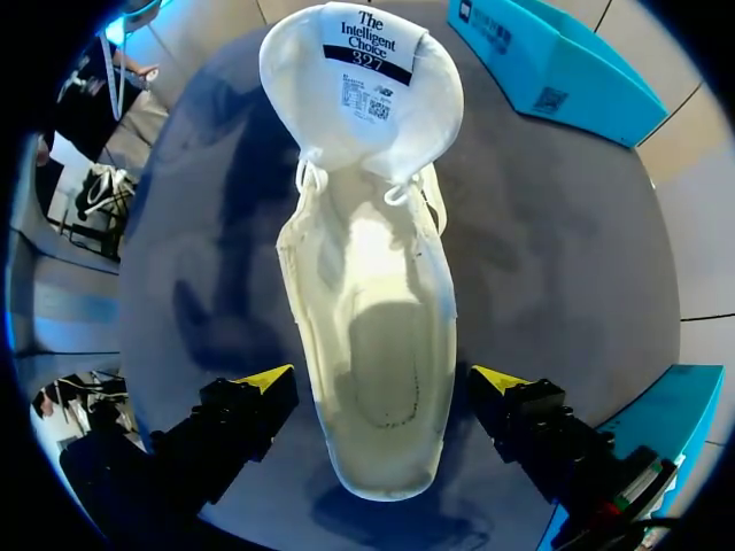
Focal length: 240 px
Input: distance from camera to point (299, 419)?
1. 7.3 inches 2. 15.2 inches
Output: 1
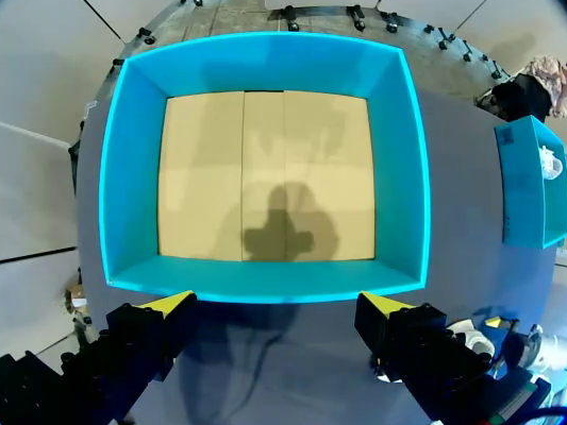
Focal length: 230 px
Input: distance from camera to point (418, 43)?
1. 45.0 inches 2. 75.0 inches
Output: 1
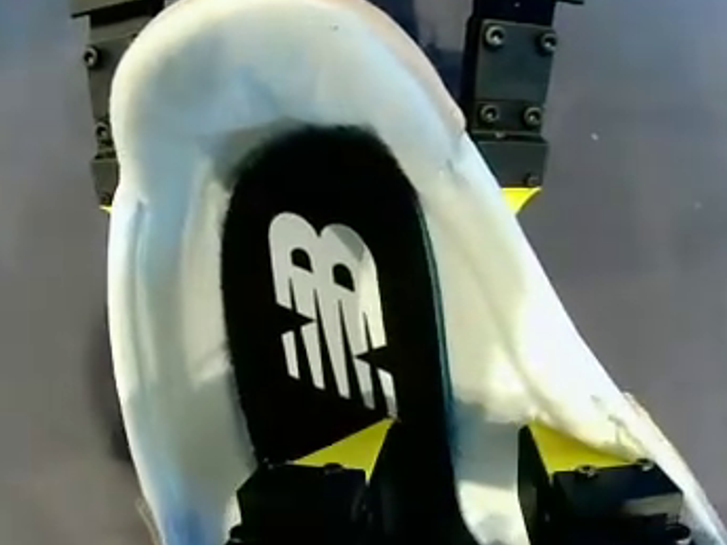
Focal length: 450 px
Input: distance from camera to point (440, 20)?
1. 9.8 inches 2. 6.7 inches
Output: 2
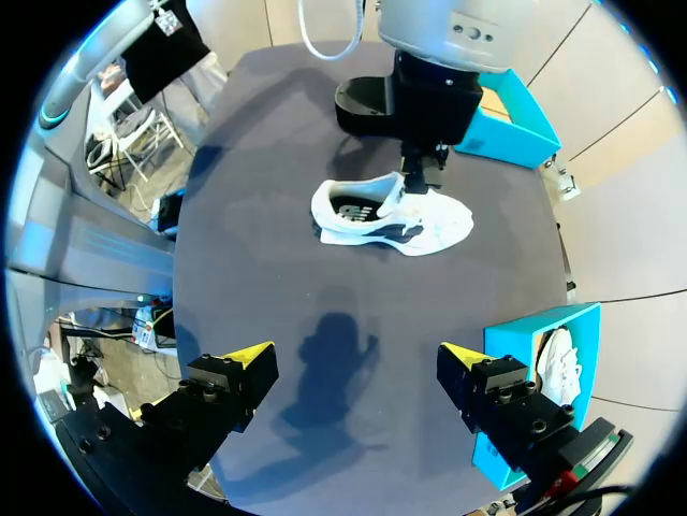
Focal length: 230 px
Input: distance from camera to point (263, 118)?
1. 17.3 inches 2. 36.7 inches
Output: 1
